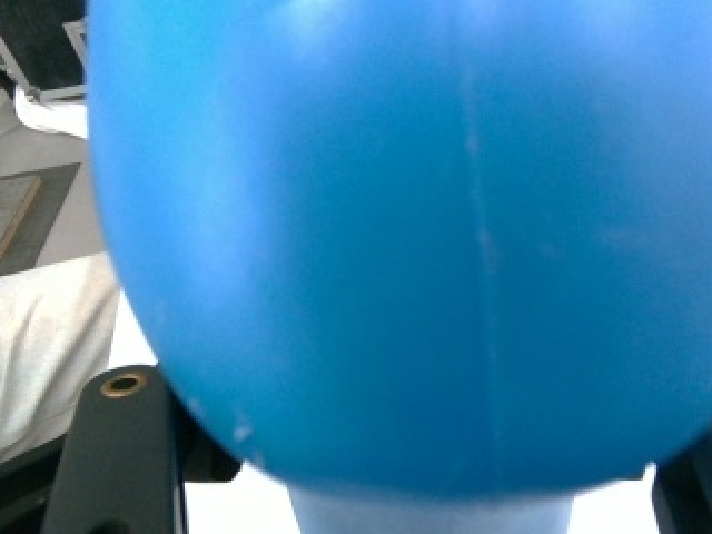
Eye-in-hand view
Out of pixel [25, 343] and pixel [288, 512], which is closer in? pixel [288, 512]
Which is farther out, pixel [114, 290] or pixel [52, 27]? pixel [52, 27]
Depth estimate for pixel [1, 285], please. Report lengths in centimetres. 43.6 centimetres
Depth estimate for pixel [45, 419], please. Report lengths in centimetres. 41.7 centimetres
